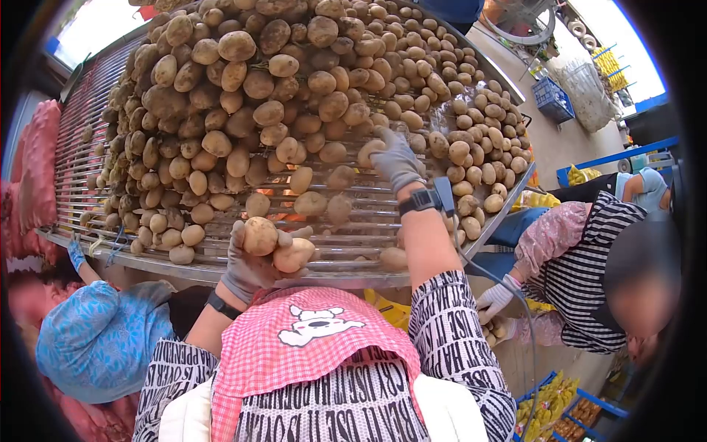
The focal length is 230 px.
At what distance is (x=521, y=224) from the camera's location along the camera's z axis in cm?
69.7

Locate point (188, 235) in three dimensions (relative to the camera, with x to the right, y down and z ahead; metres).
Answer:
(-0.361, 0.039, 0.435)

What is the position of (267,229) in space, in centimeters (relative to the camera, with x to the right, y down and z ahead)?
(-11.5, 1.6, 32.8)

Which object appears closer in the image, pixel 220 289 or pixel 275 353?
pixel 275 353

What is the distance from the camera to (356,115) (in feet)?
1.485

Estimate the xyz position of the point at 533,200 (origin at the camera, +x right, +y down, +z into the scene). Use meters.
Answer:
(1.194, -0.116, 1.047)

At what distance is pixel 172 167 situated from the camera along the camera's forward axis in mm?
373

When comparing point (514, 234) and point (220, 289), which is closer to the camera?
point (220, 289)

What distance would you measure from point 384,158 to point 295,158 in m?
0.193

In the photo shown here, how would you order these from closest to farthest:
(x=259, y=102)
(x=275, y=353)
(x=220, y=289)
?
(x=275, y=353) < (x=220, y=289) < (x=259, y=102)

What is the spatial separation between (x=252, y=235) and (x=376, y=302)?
0.816 m

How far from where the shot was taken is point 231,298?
33.6 cm

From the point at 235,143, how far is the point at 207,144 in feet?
0.221

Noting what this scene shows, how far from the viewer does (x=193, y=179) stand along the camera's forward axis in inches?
15.46

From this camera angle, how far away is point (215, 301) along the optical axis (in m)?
0.320

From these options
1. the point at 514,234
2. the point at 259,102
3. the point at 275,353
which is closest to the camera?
the point at 275,353

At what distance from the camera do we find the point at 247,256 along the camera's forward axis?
13.34 inches

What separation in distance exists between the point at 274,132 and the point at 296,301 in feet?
1.026

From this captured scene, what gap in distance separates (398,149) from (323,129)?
188mm

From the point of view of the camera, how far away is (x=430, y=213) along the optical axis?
0.335m

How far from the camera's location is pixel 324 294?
15.82 inches

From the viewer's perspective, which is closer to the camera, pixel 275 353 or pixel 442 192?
pixel 275 353

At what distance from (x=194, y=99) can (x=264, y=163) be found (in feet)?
0.704
